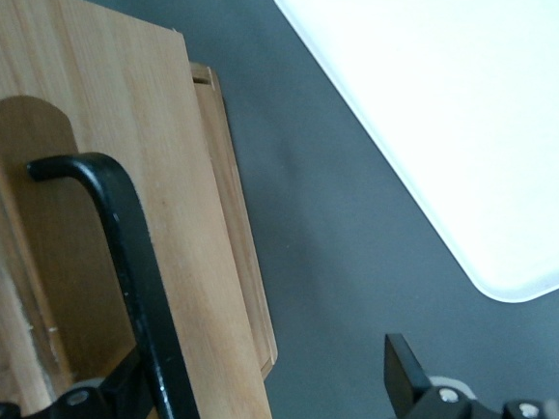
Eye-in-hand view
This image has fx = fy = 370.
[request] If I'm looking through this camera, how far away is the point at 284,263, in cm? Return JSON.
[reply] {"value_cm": 42.5}
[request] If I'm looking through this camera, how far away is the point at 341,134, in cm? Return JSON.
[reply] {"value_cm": 36.3}
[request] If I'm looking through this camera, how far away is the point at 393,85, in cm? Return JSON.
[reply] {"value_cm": 33.0}
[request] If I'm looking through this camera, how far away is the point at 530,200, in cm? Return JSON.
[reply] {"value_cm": 30.7}
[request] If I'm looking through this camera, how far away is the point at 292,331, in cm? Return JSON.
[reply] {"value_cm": 44.3}
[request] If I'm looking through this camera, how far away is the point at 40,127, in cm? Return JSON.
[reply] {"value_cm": 14.0}
